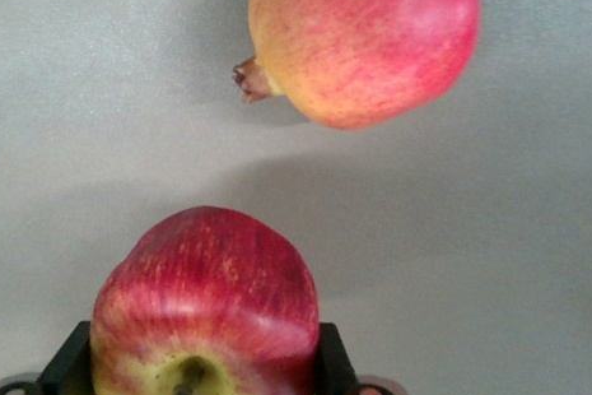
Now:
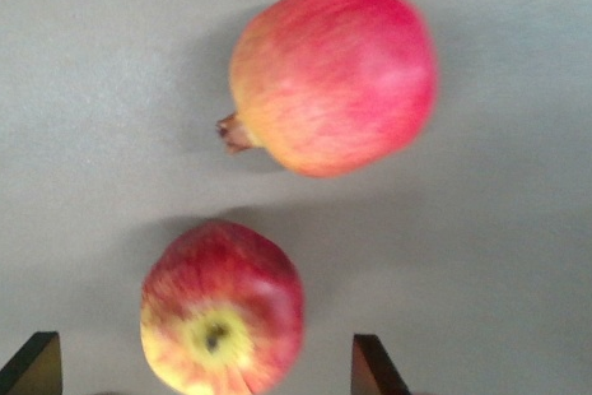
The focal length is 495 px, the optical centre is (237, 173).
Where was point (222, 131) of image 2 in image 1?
[239, 78]
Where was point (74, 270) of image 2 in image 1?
[78, 228]
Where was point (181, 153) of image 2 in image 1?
[192, 104]
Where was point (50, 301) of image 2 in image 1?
[53, 260]
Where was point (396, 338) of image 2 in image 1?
[415, 301]
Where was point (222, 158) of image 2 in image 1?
[235, 110]
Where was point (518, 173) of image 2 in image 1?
[553, 129]
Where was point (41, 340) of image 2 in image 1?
on the gripper
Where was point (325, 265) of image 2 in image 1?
[343, 225]
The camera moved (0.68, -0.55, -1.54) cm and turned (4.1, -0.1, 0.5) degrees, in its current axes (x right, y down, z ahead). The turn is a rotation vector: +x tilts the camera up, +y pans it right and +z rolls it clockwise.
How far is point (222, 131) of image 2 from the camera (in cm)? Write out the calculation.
Same point in image 1: (239, 78)
Lens distortion: small
Corrected for the turn = (239, 78) rotated by (-4.1, 0.1, -0.5) degrees = (239, 114)
Parallax in x = 239 - 222 = 17 px
Pixels from centre = 239 - 237 = 2 px
Depth = (focal length · move right - pixels from centre · move ahead) / parallax = (495 · 0.68 - 2 · (-1.54)) / 17 = (336.6 - (-3.08)) / 17 = 339.68 / 17 = 20.0 cm
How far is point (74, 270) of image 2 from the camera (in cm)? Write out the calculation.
Same point in image 1: (78, 228)
Lens distortion: small
Corrected for the turn = (78, 228) rotated by (-4.1, 0.1, -0.5) degrees = (78, 266)
Parallax in x = 78 - 74 = 4 px, too small to triangulate
Depth ≈ 25.4 cm
